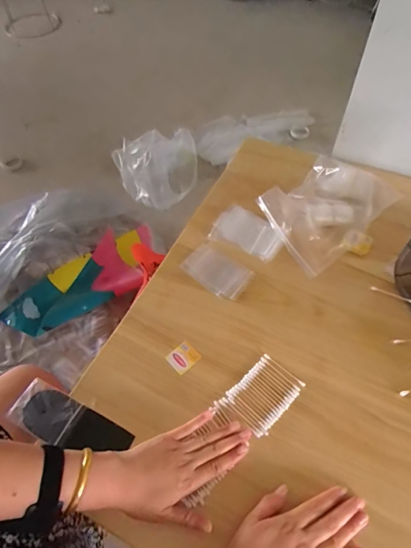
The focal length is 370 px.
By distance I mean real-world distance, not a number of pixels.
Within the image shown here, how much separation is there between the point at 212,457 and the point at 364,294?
13.67 inches

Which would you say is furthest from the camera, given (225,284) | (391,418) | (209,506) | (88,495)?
(225,284)

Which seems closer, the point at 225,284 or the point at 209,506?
the point at 209,506

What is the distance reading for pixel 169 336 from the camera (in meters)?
0.590

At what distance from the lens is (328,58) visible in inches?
88.23

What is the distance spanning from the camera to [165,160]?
1.451m

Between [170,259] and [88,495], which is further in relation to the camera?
[170,259]

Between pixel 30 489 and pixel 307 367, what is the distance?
1.244 feet

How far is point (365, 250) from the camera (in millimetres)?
647

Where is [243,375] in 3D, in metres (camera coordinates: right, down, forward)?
(0.055, 0.150, 0.543)

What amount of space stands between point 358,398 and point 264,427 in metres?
0.140

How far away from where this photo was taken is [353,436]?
491mm

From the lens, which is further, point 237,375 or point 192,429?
point 237,375

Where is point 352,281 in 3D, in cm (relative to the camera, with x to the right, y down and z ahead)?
(24.6, 1.3, 61.7)

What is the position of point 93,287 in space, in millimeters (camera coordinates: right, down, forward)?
(-313, 38, 1028)

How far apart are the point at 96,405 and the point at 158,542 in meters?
0.191

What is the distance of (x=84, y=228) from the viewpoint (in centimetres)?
113.7

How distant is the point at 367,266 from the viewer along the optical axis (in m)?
0.635

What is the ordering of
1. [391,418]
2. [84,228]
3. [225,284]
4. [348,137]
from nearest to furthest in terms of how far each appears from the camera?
[391,418] < [225,284] < [348,137] < [84,228]

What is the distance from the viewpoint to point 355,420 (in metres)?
0.503

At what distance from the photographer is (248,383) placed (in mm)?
539

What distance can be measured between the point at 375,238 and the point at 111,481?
0.564m

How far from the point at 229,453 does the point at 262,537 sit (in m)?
0.097
